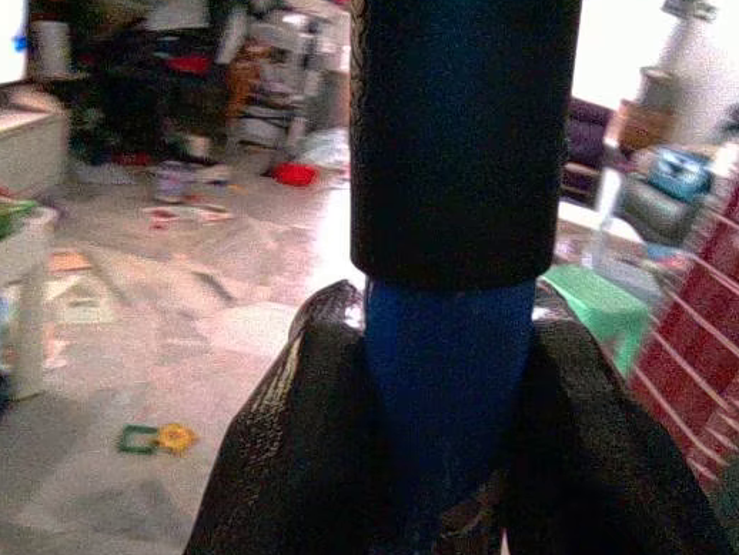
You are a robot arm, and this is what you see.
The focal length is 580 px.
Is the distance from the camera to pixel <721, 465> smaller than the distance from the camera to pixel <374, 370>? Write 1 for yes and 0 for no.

0

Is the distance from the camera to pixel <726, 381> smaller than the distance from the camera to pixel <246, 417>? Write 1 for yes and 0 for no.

0

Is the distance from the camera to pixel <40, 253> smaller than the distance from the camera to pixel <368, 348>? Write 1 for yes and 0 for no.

0

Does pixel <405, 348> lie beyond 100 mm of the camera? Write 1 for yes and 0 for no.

0

